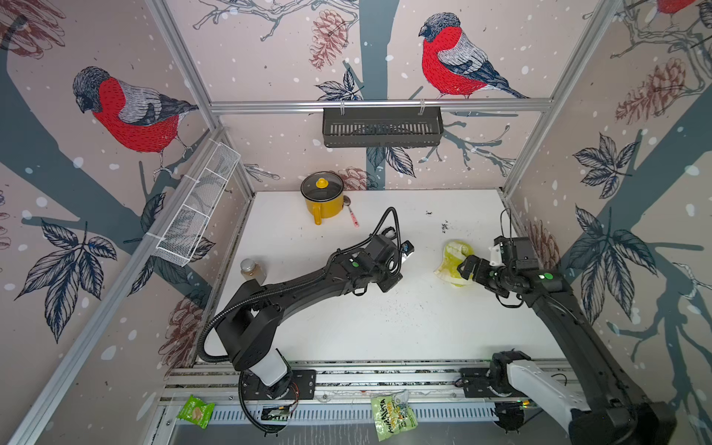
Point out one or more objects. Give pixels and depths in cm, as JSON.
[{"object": "black hanging wire basket", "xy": [421, 126], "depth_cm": 95.7}, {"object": "pink handled spoon", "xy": [346, 200], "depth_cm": 118.7}, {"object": "yellow pot with lid", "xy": [322, 191], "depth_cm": 108.7}]
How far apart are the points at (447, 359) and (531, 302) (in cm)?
38.0
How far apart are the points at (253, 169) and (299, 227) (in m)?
0.339
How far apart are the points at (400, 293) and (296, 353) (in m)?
0.377
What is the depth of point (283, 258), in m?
1.025
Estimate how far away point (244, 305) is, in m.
0.454
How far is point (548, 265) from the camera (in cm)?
99.6
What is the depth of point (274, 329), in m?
0.444
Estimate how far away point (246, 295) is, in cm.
45.6
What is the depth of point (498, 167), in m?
1.186
